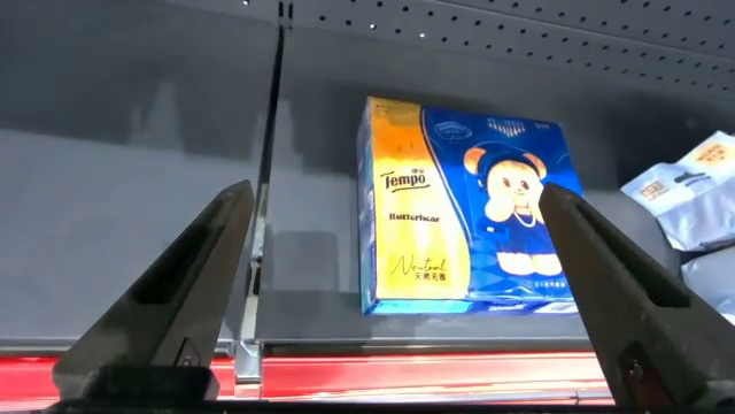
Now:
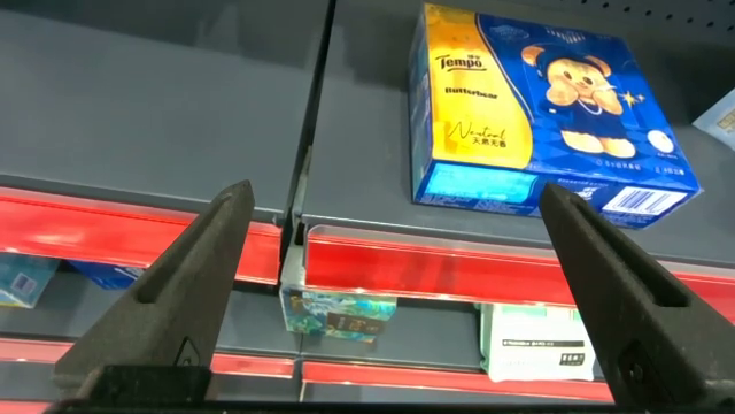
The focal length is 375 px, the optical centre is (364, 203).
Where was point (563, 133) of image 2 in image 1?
[499, 256]
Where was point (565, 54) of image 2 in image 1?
[505, 154]
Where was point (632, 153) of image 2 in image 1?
[559, 269]
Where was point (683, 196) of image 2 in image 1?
hidden
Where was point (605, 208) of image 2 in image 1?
[535, 312]
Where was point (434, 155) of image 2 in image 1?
[378, 294]
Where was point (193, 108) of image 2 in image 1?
[135, 227]
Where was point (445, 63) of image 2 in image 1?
[389, 182]
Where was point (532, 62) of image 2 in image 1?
[473, 170]
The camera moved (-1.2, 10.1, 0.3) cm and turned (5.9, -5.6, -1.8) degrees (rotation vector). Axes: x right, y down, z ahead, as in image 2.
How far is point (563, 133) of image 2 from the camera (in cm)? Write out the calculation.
In image 1: (499, 256)
Lens distortion: small
Without the rotation = (499, 256) rotated by (-5.9, 5.6, 1.8) degrees = (543, 304)
Shift in y = 304 - 133 = 171 px
Pixels from centre = 304 - 203 = 101 px
Depth = (focal length · move down - pixels from centre · move ahead) / shift = (375 · 10.1 - 101 · 0.3) / 171 = (3787.5 - 30.3) / 171 = 3757.2 / 171 = 22.0 cm
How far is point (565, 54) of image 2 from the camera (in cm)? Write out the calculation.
In image 1: (505, 154)
Lens distortion: small
Without the rotation = (505, 154) rotated by (-5.9, 5.6, 1.8) degrees = (548, 197)
Shift in y = 197 - 54 = 143 px
Pixels from centre = 197 - 203 = -6 px
Depth = (focal length · move down - pixels from centre · move ahead) / shift = (375 · 10.1 - (-6) · 0.3) / 143 = (3787.5 - (-1.8)) / 143 = 3789.3 / 143 = 26.5 cm
